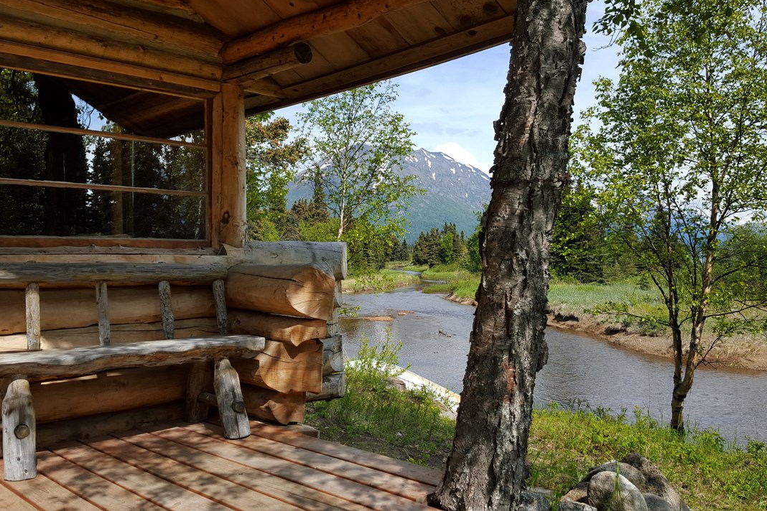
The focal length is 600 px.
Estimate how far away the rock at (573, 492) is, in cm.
415.2
